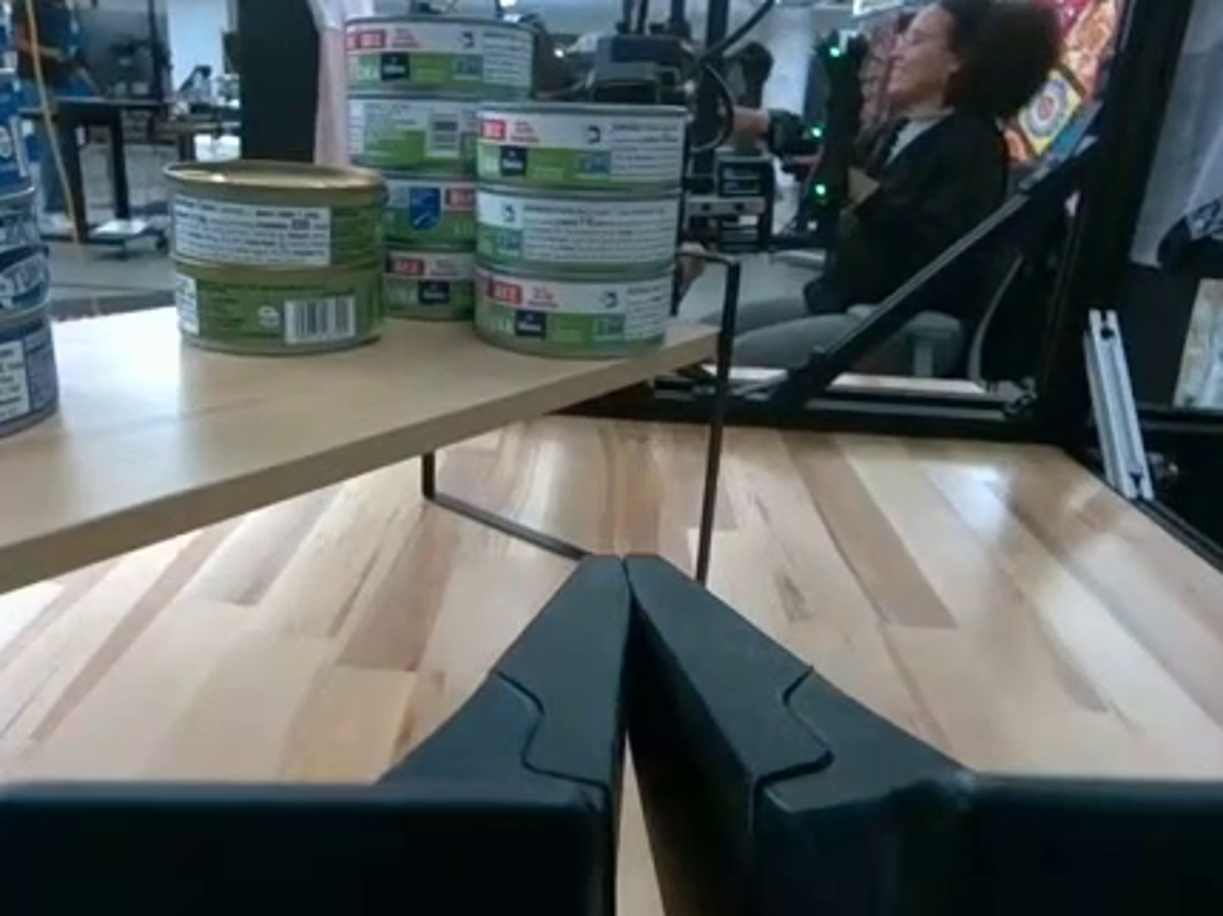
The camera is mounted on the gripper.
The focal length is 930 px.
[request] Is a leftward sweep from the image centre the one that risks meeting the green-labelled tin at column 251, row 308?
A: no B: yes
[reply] B
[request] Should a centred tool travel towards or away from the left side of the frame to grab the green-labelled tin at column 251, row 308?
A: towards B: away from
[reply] A
